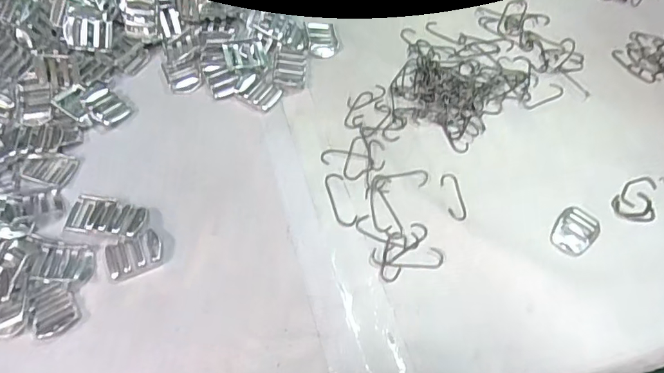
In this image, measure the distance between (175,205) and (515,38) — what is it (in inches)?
13.94

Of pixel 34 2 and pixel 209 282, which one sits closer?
pixel 209 282

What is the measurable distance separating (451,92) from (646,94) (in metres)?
0.180

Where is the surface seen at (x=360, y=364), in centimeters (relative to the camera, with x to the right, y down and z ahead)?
(1.9, 12.0, 34.1)

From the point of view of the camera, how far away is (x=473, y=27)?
499 mm

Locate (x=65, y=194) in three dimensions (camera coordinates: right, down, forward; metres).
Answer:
(-0.212, 0.006, 0.403)

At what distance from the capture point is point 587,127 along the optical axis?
1.460 ft

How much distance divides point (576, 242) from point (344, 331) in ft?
0.628

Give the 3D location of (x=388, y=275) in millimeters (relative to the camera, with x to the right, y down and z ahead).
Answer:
(42, 66, 373)

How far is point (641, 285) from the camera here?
379 millimetres

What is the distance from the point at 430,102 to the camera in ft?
1.480

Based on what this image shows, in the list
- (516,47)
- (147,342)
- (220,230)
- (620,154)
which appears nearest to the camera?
(147,342)

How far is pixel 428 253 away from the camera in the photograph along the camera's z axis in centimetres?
38.3

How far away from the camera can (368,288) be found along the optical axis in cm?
36.8

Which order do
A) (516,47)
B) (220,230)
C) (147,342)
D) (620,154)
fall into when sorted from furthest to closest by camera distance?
1. (516,47)
2. (620,154)
3. (220,230)
4. (147,342)

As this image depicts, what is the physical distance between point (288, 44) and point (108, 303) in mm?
273

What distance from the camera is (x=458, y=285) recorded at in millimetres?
371

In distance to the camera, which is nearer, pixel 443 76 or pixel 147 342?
pixel 147 342

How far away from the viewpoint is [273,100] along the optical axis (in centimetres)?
45.0

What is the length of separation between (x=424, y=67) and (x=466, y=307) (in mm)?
224

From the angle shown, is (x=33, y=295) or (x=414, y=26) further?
(x=414, y=26)

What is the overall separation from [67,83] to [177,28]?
10.9cm

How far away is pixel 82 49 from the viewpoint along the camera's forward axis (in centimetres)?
45.6
